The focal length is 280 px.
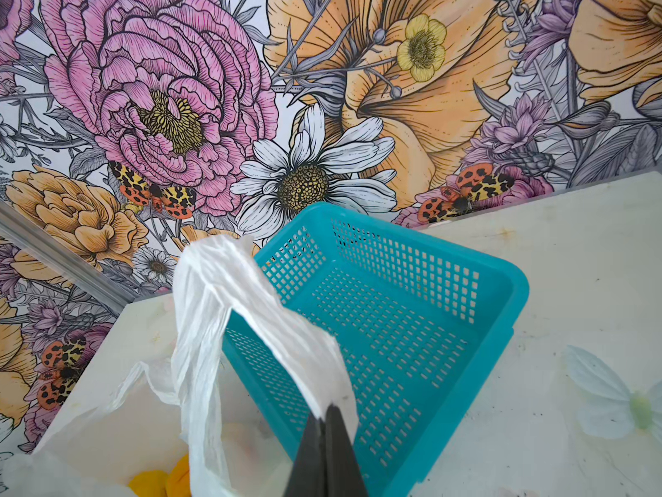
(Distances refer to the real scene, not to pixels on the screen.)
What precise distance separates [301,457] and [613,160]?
1.912ft

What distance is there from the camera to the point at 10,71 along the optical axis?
0.412m

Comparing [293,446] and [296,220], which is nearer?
[293,446]

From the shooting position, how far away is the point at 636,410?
0.252m

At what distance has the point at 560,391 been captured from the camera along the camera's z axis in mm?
280

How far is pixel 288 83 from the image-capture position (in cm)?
39.4

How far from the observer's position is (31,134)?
47.5 cm

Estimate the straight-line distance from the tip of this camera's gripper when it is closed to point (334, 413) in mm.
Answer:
9

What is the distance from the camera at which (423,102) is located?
0.396 meters

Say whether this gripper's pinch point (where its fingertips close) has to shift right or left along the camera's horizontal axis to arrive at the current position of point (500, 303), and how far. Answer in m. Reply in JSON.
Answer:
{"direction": "right", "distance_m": 0.176}

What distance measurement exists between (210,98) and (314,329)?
426 millimetres

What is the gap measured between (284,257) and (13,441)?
0.659 metres

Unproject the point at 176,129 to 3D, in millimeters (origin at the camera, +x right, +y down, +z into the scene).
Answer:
(-251, -178, 452)

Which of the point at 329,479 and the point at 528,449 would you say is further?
the point at 528,449

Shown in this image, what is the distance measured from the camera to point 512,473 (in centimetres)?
25.3

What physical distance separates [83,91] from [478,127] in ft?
1.927

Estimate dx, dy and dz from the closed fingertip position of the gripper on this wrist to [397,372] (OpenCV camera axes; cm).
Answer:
(8.8, 9.4, 26.0)

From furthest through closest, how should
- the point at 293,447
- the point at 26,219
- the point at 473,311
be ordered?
the point at 26,219
the point at 473,311
the point at 293,447

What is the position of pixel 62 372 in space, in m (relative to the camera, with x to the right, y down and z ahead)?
(-0.629, 0.270, 0.619)

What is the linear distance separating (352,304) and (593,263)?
0.313m

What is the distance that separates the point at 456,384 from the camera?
0.223 metres

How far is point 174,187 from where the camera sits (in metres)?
0.526

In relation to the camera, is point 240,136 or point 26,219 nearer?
point 240,136

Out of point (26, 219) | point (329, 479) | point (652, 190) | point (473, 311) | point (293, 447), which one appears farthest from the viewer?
point (26, 219)

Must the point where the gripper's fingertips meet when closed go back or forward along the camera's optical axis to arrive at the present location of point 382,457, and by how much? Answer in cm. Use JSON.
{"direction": "forward", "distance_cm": 20.4}

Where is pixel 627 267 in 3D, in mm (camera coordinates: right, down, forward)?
(347, 22, 334)

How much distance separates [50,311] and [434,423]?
2.781 ft
